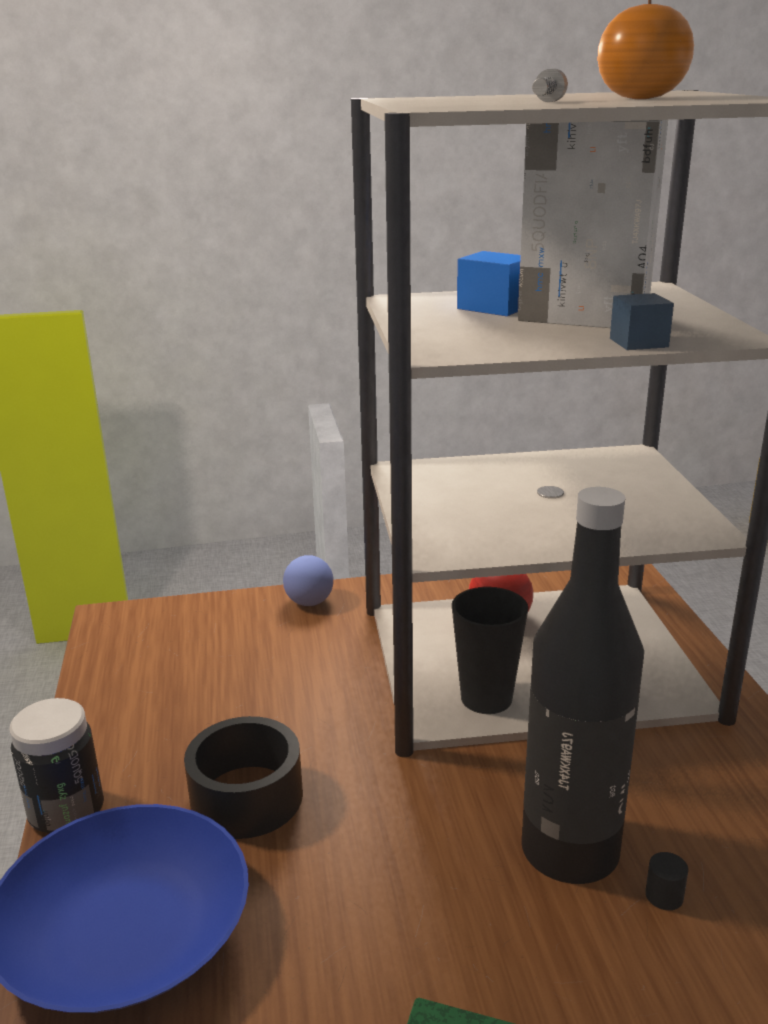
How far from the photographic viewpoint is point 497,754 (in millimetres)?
844

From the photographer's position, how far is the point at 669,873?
68.1cm

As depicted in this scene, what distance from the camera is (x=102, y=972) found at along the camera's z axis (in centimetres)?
64.5

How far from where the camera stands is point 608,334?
76.9 centimetres

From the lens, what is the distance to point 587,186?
74.7cm

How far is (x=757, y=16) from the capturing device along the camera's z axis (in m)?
2.906

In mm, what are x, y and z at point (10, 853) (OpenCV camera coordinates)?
(-780, 713, 1992)

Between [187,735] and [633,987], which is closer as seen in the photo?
[633,987]

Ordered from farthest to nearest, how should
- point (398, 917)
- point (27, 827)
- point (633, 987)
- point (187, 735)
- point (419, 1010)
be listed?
1. point (187, 735)
2. point (27, 827)
3. point (398, 917)
4. point (633, 987)
5. point (419, 1010)

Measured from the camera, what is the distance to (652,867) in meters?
0.686

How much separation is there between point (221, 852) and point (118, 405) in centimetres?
245.2

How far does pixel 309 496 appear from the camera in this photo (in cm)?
325.8

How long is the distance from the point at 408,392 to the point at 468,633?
248mm

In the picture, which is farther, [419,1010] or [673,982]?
[673,982]

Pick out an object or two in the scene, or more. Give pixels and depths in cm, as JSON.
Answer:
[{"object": "box", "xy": [588, 217], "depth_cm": 75.6}, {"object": "cup", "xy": [488, 646], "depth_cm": 84.0}]

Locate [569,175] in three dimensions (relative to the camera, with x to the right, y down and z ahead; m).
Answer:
(0.146, -0.264, 0.748)

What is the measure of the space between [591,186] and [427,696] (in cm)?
47.5

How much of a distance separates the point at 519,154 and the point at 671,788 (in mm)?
2512
